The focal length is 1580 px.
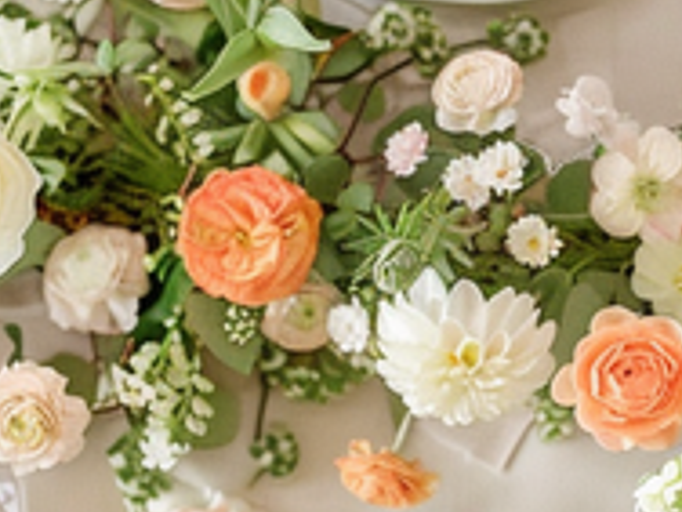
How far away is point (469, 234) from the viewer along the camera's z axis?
127 centimetres

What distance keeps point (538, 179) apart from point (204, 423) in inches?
14.1

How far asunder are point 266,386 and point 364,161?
0.73 ft

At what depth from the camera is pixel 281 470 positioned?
142 centimetres

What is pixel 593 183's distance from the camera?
1297mm

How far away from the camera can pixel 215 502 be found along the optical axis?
1.38m

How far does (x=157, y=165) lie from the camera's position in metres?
1.34

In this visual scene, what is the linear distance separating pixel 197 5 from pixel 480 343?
0.43 m

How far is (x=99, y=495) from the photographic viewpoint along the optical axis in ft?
4.76

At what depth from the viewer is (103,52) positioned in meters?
1.35

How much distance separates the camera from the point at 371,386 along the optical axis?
4.73ft

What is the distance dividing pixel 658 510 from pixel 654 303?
0.29 m

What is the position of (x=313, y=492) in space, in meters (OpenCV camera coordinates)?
(-0.02, 0.22, 1.44)

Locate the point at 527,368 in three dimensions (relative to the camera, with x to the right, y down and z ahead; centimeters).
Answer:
(14, 8, 115)

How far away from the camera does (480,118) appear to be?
4.31 ft

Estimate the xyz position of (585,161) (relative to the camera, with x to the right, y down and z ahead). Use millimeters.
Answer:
(208, -80, 1327)

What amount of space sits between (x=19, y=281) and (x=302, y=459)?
300 millimetres

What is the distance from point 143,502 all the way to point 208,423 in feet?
0.31
